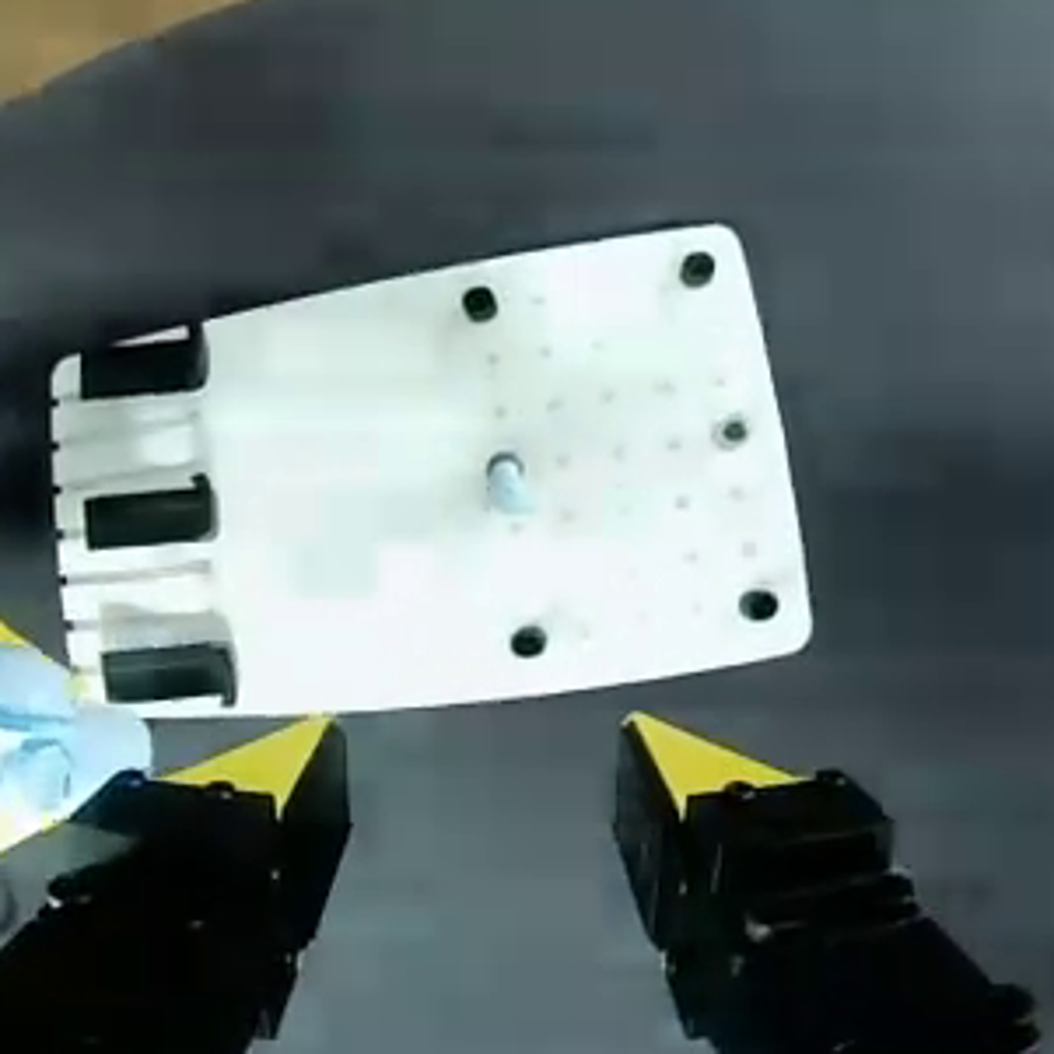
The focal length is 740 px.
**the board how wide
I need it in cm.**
About 15.9 centimeters, judging by the image.

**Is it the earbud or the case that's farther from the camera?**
The farther one is the earbud.

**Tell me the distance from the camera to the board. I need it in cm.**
25.4 centimeters.

